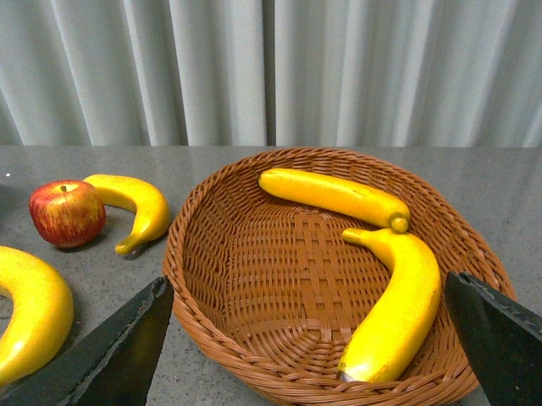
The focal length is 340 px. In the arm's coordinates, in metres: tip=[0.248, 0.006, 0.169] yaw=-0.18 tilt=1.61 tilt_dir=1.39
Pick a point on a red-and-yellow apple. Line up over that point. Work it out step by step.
Red-and-yellow apple: at (66, 207)
Going straight down, the gripper lands: below the image
Offset right in the image ≈ -0.220 m
Offset up in the image ≈ 0.223 m
Image right, in the arm's axes = (cos(yaw), sin(yaw)) = (cos(-0.18), sin(-0.18)) = (0.984, -0.179)
Image up, in the arm's axes = (-sin(yaw), cos(yaw)) = (0.179, 0.984)
Move = offset right × image right + offset up × image up = -0.220 × (0.984, -0.179) + 0.223 × (0.179, 0.984) = (-0.177, 0.259) m
Target = tip + move = (0.248, 0.006) + (-0.177, 0.259) = (0.071, 0.265) m
Distance to move = √((-0.177)² + 0.259²) = 0.314 m
Already lined up (within 0.02 m)? 0.314 ≥ 0.02, so no
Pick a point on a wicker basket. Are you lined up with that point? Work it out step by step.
Wicker basket: at (273, 295)
Going straight down, the gripper lands: below the image
Offset right in the image ≈ -0.009 m
Offset up in the image ≈ 0.147 m
Image right, in the arm's axes = (cos(yaw), sin(yaw)) = (cos(-0.18), sin(-0.18)) = (0.984, -0.179)
Image up, in the arm's axes = (-sin(yaw), cos(yaw)) = (0.179, 0.984)
Move = offset right × image right + offset up × image up = -0.009 × (0.984, -0.179) + 0.147 × (0.179, 0.984) = (0.017, 0.146) m
Target = tip + move = (0.248, 0.006) + (0.017, 0.146) = (0.265, 0.152) m
Distance to move = √(0.017² + 0.146²) = 0.147 m
Lined up (within 0.02 m)? 0.147 ≥ 0.02, so no
